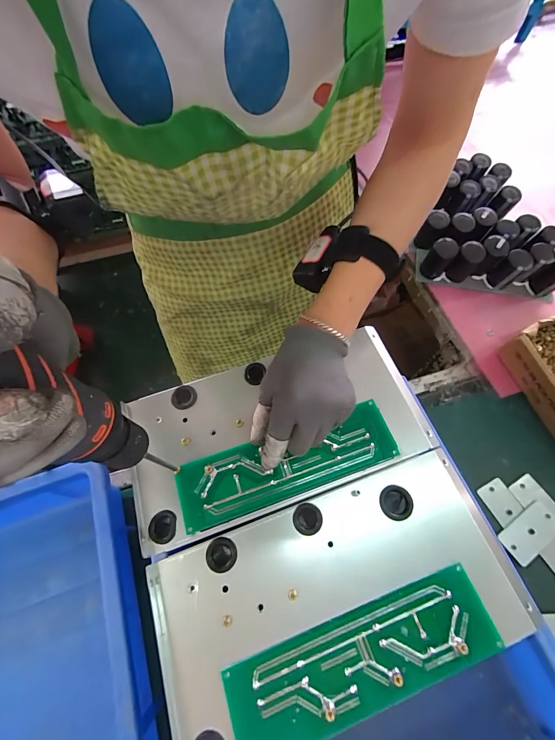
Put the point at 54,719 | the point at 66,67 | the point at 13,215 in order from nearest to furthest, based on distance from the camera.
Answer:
the point at 66,67
the point at 13,215
the point at 54,719

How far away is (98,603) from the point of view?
0.334 meters

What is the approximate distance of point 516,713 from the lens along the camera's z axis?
0.934 ft

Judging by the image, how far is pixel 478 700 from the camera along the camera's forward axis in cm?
29.2

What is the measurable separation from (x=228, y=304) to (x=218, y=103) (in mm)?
254

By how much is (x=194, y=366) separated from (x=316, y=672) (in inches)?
16.75

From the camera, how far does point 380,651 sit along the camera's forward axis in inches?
9.54

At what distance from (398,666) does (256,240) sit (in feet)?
1.340

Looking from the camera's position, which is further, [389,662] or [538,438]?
[538,438]

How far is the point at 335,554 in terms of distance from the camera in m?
0.271

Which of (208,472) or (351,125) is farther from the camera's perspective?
(208,472)

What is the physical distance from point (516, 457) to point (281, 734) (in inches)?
14.44

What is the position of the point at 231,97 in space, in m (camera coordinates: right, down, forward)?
(-0.029, -0.168, 0.196)

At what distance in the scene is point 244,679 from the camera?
0.777 ft

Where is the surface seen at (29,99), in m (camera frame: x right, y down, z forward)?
(-0.145, -0.158, 0.186)

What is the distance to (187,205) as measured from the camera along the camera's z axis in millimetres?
242

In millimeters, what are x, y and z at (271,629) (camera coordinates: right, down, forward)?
(-5, 204, 251)

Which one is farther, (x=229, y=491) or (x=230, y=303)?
(x=230, y=303)

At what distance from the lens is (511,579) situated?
262mm

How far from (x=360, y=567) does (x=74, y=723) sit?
0.298 m

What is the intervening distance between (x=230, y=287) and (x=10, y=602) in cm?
41.5

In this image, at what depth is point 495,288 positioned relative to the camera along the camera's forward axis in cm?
48.9

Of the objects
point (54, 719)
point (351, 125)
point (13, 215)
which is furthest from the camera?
point (54, 719)
